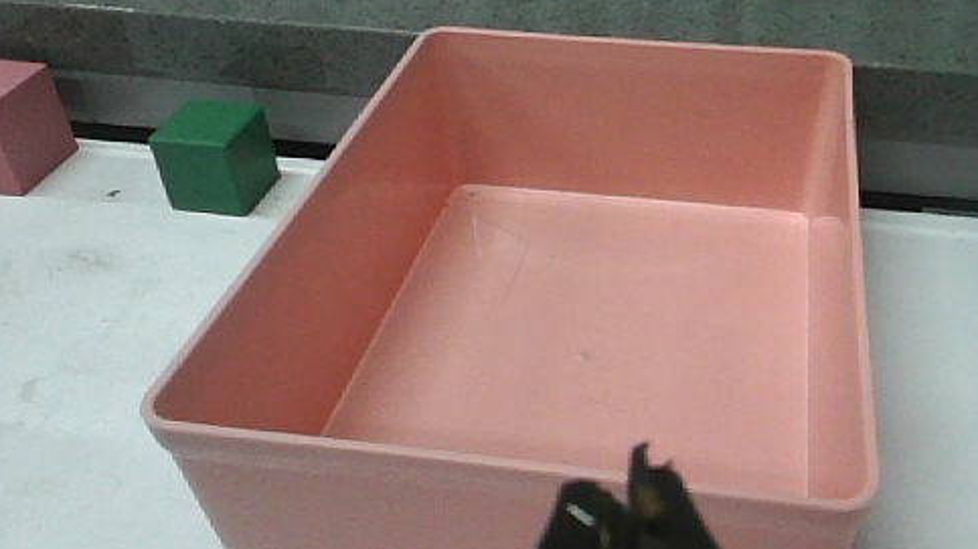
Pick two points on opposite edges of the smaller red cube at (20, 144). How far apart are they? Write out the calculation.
Real size: about 8.0 cm
Edge pixels: (20, 63), (20, 193)
Apparent size = 193 - 63 = 130 px
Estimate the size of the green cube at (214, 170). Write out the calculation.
Real size: about 6.6 cm
Edge pixels: (214, 102), (214, 211)
Apparent size = 211 - 102 = 109 px
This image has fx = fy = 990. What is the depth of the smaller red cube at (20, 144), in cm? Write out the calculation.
Distance from the camera = focal length * real size / apparent size = 990 * 8.0 / 130 = 60.9 cm
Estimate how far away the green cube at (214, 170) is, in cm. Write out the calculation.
Distance from the camera = focal length * real size / apparent size = 990 * 6.6 / 109 = 59.9 cm
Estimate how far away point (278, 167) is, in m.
0.64
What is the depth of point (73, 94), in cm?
65.7
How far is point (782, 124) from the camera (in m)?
0.56
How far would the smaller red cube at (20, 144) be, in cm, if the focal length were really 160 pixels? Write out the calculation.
Distance from the camera = focal length * real size / apparent size = 160 * 8.0 / 130 = 9.8 cm
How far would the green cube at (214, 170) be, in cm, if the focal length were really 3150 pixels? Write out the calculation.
Distance from the camera = focal length * real size / apparent size = 3150 * 6.6 / 109 = 190.7 cm
